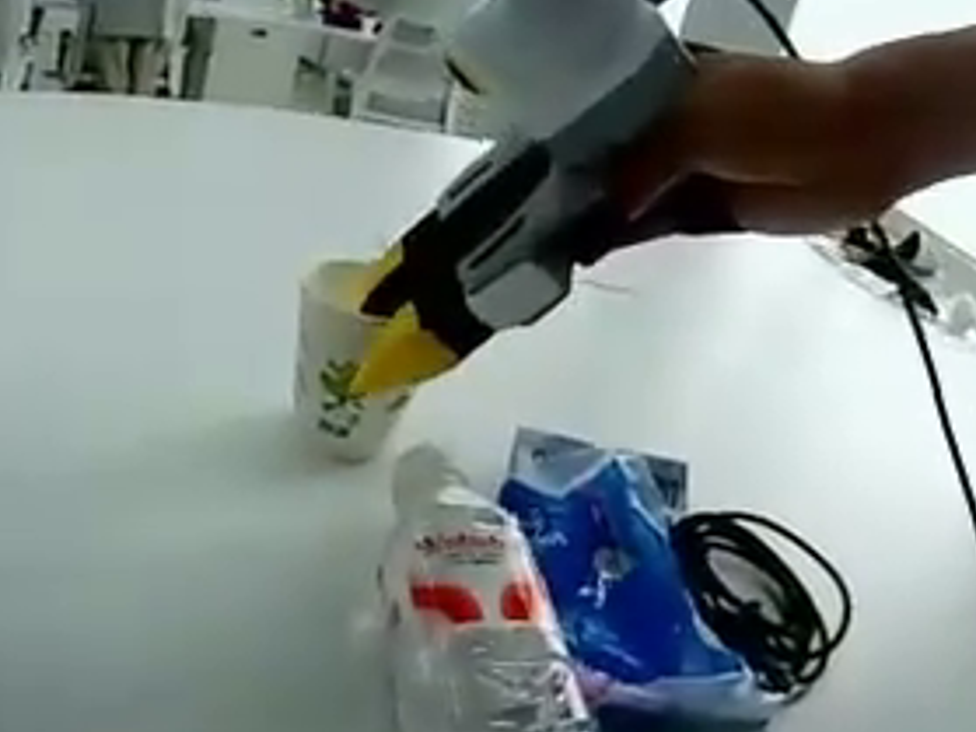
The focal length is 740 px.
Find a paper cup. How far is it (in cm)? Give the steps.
Position in the image: (351, 429)
Edge pixels: (351, 264), (351, 460)
Apparent span = 460 - 264 = 196 px
True span: about 9.6 cm
Depth = focal length * true span / apparent span = 740 * 9.6 / 196 = 36.2 cm
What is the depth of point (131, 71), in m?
2.498
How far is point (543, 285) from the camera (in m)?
0.258
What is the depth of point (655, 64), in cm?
21.1
